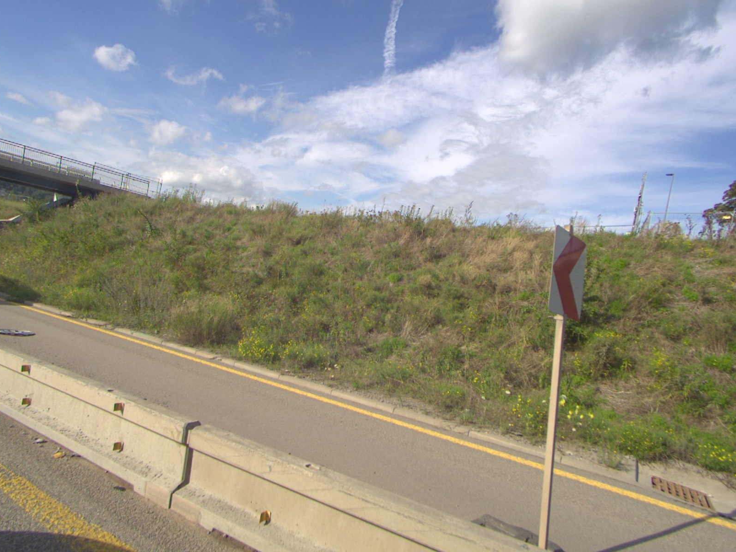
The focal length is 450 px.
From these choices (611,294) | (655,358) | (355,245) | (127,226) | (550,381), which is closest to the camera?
(550,381)

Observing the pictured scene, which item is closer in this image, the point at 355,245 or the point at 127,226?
the point at 355,245

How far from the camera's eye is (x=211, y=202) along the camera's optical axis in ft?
86.0

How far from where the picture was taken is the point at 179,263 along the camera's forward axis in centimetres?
1607

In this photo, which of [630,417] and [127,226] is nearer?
[630,417]

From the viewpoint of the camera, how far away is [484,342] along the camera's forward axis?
9.16 metres

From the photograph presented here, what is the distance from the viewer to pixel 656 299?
9639mm

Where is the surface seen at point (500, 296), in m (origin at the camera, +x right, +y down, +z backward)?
(3.17, 0.49, -10.84)

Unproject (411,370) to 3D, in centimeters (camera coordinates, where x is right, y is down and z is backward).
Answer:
(71, 148, -741)

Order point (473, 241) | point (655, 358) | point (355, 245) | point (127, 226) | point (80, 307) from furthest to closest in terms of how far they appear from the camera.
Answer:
point (127, 226) > point (355, 245) > point (473, 241) > point (80, 307) > point (655, 358)

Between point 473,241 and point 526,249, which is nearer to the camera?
point 526,249

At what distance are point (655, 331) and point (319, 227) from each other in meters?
12.1

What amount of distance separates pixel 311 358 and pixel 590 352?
4928mm

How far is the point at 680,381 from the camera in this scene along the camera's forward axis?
700 centimetres

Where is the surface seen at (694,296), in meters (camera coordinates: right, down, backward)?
(6.84, 0.43, -9.57)

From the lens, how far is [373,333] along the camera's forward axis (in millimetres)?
10517

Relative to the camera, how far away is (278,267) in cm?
1227

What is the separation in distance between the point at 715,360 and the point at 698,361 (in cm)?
27

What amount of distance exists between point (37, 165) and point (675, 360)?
4496 centimetres

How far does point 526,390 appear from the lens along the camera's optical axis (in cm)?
749

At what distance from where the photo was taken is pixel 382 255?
557 inches

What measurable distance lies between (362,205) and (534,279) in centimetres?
970

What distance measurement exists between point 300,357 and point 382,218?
35.0 feet
